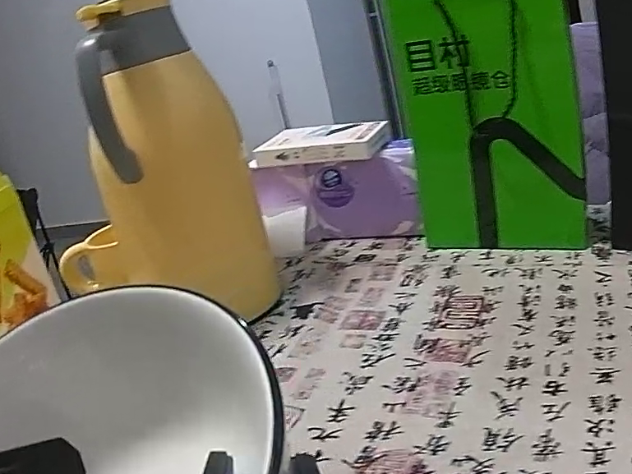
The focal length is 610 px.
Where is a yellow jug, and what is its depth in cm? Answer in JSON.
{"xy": [163, 137], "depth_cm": 49.5}
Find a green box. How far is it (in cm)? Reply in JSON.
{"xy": [482, 48], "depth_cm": 51.3}
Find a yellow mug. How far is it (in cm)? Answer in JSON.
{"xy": [94, 263], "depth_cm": 69.2}
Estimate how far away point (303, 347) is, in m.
0.517
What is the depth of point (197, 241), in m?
0.539
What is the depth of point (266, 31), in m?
2.788
